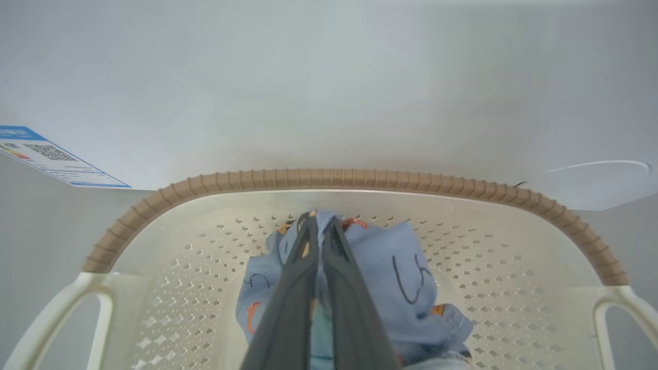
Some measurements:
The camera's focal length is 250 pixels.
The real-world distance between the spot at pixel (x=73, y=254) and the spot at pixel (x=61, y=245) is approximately 0.020 m.
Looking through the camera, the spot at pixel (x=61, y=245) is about 0.246 m away.
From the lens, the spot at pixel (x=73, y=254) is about 0.243 m away.
